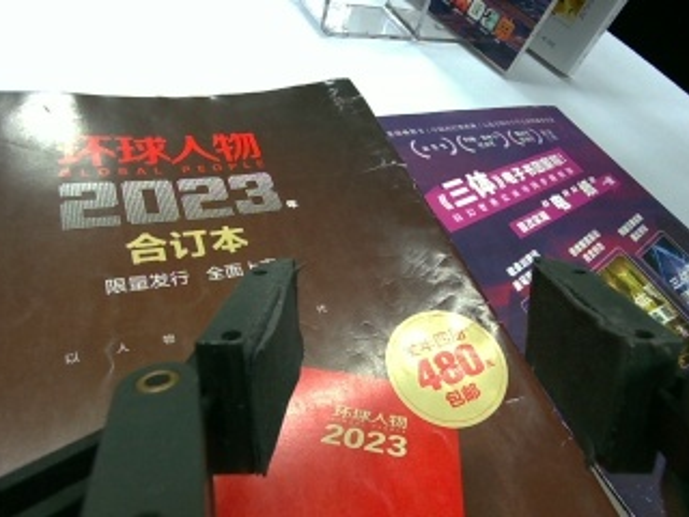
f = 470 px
<question>With columns numbered from the left edge, is the column shift that would bring the purple magazine to the centre negative or positive? Answer in JSON.</question>
<answer>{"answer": "negative"}</answer>
<question>What sign is the purple magazine's horizontal offset from centre if leftward counts as positive, negative or positive? Answer in JSON.</question>
<answer>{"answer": "negative"}</answer>
<question>In standard image coordinates, is the x value of the cover at <108, 203> less than half the image width? Answer in JSON.</question>
<answer>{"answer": "yes"}</answer>
